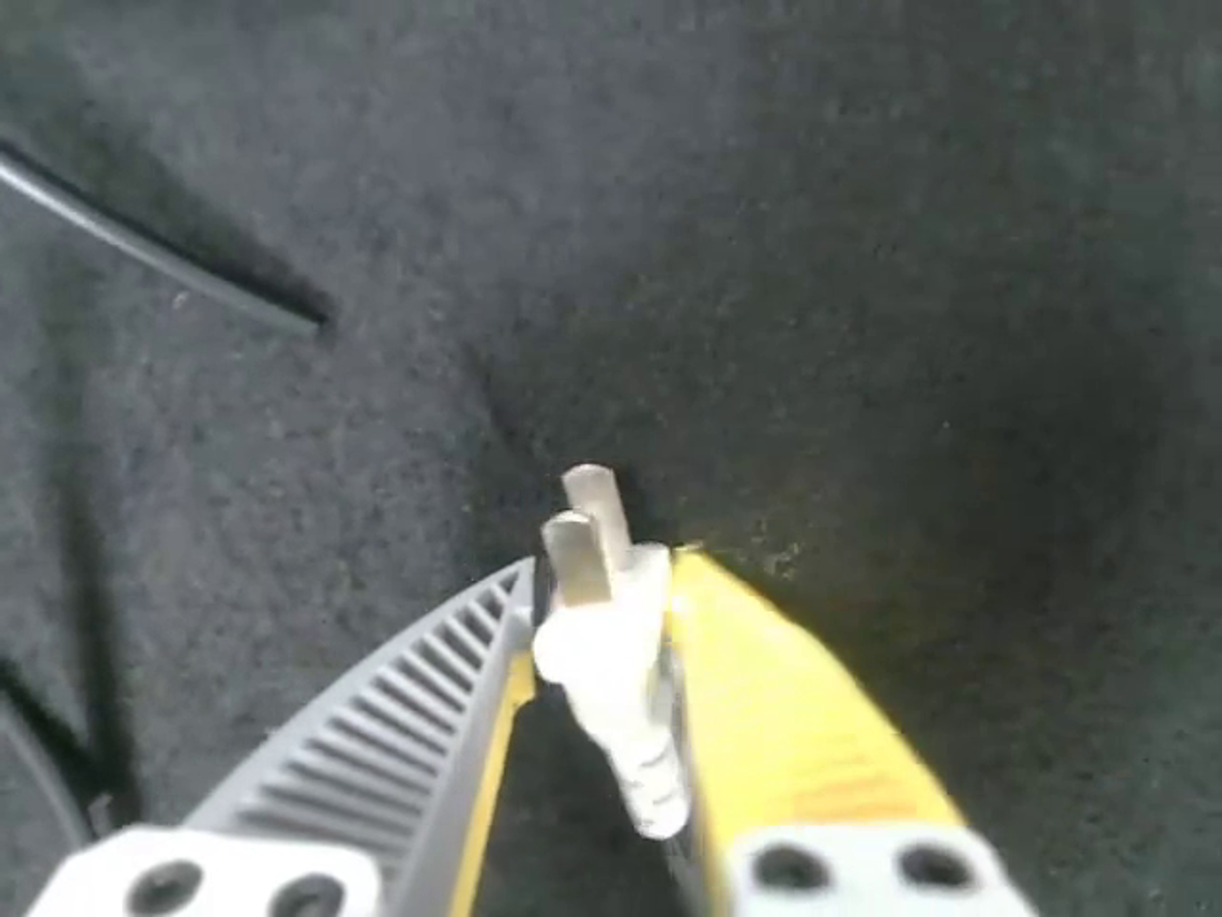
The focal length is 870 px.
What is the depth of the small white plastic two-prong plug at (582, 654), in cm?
11.2
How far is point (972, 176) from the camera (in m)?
0.106
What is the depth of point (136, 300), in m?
0.110
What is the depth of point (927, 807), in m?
0.086
